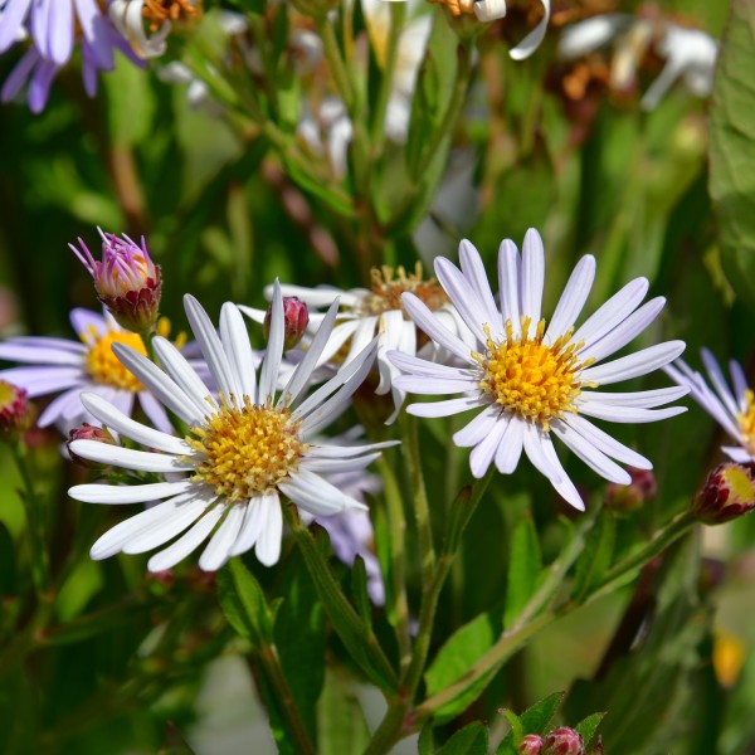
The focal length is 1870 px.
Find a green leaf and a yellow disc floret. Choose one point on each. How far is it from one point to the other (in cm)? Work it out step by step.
Green leaf: pixel (521, 569), depth ≈ 20.8 cm
Yellow disc floret: pixel (532, 374), depth ≈ 19.3 cm
Gap across the image ≈ 2.2 cm
Depth gap = 20.8 − 19.3 = 1.5 cm
Straight-line distance = √(gap across the image² + depth gap²) = √(2.2² + 1.5²) = 2.7 cm
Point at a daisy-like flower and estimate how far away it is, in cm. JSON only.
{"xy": [225, 447], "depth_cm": 19.5}
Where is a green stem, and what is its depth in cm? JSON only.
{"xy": [398, 559], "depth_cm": 20.2}
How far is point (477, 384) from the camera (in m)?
0.198
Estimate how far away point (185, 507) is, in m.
0.191
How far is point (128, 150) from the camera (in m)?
0.275
